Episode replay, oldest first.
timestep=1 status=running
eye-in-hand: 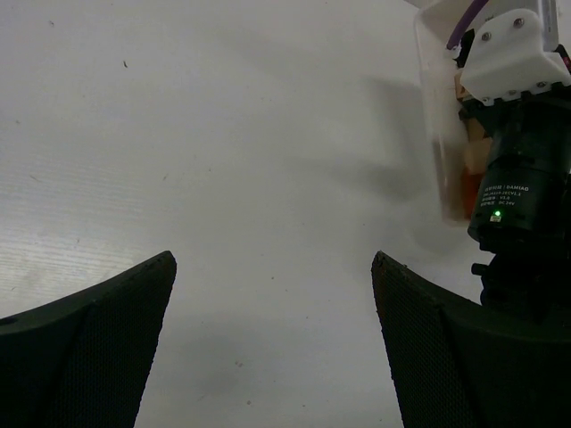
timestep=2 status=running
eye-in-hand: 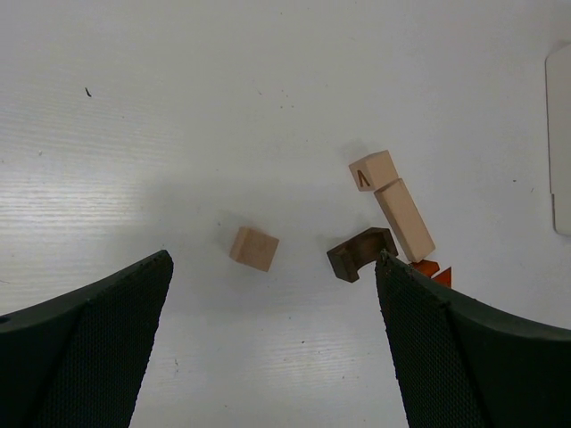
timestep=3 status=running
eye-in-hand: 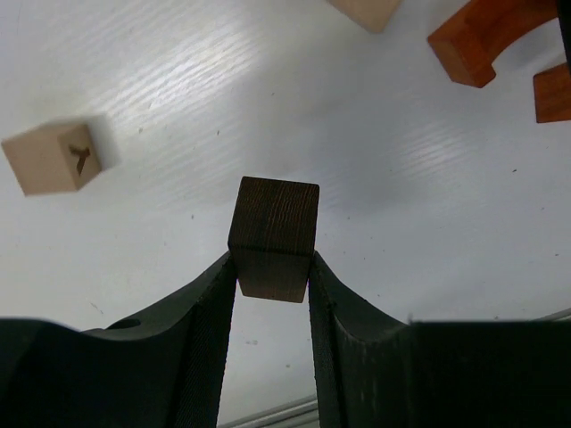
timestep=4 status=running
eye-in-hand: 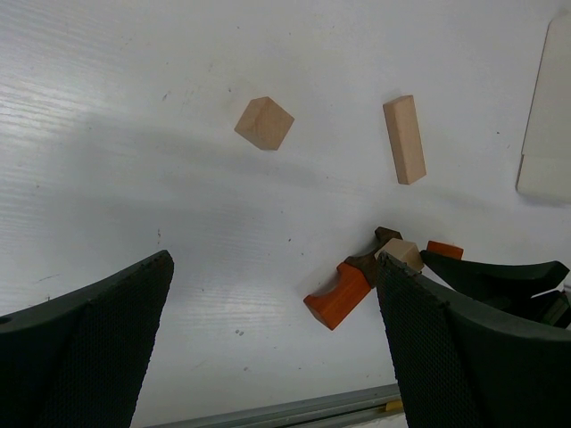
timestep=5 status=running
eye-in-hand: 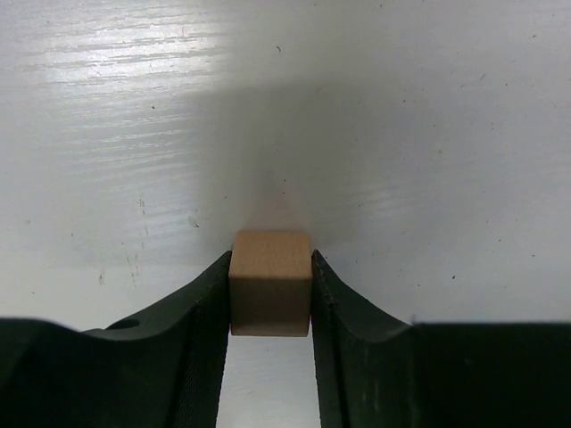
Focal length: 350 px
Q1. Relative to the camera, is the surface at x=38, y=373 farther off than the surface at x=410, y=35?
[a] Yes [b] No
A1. [b]

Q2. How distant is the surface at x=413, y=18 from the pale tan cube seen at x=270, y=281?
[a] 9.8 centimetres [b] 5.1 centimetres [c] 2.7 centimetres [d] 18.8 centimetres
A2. [a]

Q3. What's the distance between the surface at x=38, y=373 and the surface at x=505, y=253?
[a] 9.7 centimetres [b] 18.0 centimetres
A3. [b]

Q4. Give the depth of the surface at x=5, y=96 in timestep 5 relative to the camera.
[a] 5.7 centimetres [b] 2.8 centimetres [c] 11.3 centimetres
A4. [c]

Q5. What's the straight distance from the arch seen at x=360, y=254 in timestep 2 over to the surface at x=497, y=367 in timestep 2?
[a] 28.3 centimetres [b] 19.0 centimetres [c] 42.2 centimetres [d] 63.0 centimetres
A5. [a]

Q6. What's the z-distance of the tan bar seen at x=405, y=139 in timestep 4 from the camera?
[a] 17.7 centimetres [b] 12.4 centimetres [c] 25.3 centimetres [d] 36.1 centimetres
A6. [d]

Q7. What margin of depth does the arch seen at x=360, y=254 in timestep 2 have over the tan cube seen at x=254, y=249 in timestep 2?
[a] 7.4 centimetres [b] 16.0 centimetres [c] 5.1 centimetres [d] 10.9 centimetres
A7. [c]

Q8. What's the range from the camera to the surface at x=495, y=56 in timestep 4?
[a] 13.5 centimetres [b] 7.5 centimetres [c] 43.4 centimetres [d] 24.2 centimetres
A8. [c]

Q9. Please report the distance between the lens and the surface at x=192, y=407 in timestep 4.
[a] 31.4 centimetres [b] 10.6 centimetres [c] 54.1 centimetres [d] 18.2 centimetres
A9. [a]

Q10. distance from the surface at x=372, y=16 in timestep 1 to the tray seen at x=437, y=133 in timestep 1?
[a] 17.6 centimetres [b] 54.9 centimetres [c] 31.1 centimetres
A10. [c]

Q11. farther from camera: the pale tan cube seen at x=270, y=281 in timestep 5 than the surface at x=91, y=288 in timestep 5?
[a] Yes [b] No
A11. [b]

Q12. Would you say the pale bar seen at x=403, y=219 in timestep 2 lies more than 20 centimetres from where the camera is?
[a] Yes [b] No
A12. [a]

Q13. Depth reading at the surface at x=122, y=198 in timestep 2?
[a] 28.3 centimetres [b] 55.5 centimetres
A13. [a]

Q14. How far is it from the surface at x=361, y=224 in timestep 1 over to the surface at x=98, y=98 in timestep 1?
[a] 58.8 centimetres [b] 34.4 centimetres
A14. [b]

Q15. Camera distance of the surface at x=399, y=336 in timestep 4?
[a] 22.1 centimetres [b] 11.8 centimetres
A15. [b]

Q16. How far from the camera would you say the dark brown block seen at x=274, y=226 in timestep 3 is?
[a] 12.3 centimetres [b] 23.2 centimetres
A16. [a]

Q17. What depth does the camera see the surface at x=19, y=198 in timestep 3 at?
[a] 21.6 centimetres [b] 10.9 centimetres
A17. [a]

